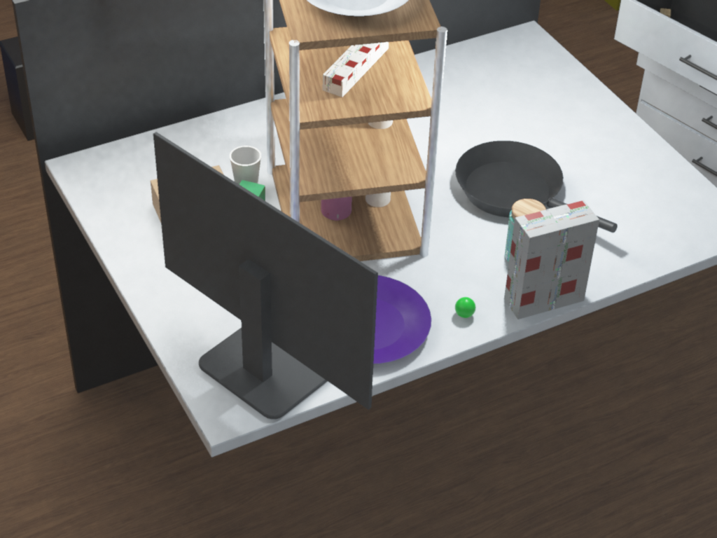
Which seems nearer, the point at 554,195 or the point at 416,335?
the point at 416,335

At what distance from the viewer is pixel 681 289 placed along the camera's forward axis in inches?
160.44

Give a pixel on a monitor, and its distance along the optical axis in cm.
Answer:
(267,288), 255.7 cm

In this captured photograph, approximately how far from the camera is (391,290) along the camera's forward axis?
290.0cm

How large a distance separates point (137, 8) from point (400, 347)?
0.950 metres

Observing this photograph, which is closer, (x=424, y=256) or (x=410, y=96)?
(x=410, y=96)

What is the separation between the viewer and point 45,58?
3.024 m

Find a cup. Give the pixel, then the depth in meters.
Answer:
(246, 164), 3.134 meters

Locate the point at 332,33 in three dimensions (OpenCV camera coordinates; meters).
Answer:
(-0.048, -0.431, 2.597)

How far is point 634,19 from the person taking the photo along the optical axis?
3.829 m

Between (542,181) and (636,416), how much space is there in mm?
852

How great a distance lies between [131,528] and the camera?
3.413m

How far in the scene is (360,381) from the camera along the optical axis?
251.7 cm

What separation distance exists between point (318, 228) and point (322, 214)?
0.042 m

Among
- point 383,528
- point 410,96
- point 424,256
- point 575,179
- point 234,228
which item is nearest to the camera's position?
point 234,228

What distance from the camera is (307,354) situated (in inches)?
102.21

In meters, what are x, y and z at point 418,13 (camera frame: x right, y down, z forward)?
(0.112, -0.478, 2.654)

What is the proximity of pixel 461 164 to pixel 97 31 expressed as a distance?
84.7cm

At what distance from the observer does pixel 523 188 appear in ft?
10.383
